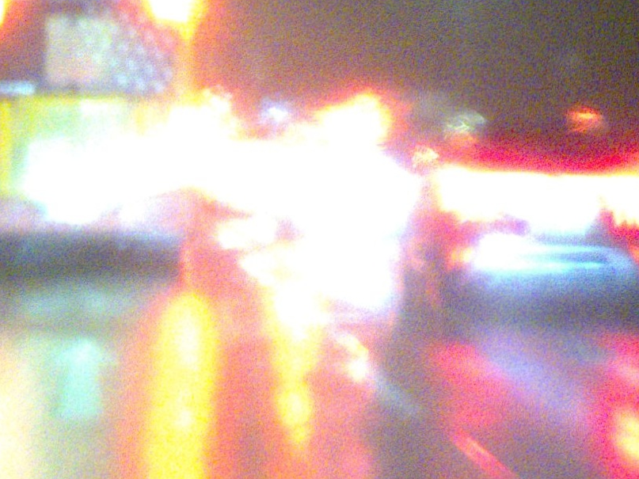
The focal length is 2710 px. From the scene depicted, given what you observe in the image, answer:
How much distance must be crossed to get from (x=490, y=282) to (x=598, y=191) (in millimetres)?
1072

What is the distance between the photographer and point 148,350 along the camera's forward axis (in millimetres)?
26980

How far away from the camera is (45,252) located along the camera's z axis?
26967mm

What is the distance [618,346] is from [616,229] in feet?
6.78

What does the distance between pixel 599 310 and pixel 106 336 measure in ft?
24.2

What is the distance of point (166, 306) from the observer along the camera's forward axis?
89.1 ft

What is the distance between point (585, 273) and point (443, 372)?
350 centimetres

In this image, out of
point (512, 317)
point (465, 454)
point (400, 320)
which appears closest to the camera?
point (465, 454)

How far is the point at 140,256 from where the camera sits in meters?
27.2

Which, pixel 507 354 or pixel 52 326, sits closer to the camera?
pixel 507 354

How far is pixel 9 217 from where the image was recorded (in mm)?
26943

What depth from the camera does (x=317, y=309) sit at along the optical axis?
34058 millimetres

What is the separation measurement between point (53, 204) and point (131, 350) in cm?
164

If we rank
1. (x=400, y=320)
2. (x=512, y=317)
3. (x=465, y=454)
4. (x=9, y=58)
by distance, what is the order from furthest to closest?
(x=400, y=320)
(x=9, y=58)
(x=512, y=317)
(x=465, y=454)

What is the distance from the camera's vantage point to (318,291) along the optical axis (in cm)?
3414

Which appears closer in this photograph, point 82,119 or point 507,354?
point 507,354

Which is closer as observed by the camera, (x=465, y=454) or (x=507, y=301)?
(x=465, y=454)

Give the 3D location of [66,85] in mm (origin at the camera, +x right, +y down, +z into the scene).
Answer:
(-2524, -1526, 26909)

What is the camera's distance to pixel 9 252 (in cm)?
2689

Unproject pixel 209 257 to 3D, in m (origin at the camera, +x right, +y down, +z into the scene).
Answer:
(-1.21, 0.20, 29.70)

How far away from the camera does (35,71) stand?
2685cm

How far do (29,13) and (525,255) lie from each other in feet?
25.7

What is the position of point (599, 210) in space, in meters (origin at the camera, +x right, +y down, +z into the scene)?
(2.15, -0.22, 21.02)
